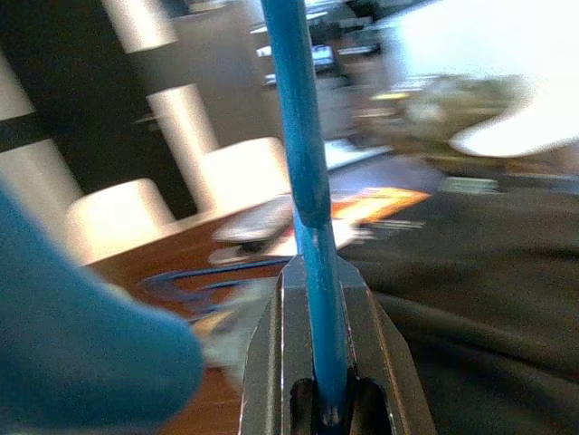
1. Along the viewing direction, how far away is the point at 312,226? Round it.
7 cm
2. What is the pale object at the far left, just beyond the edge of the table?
It appears to be a white chair.
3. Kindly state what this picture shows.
The picture shows a close view of a blue rod-like object in front of a dark gripper, with a cluttered table and pale chairs blurred in the background.
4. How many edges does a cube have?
A cube has twelve edges.
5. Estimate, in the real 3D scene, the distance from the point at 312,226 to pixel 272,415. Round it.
3 cm
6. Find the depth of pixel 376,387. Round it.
7 cm
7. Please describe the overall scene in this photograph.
The photograph shows a blurred, tilted indoor view of a cluttered brown table, with pale chairs standing behind it on the left. A glossy blue rod-like object runs down the middle of the foreground towards a dark gripper, and another rounded blue shape appears at the left edge. Dark fabric-like material lies on the right, and a bright area fills the upper right.
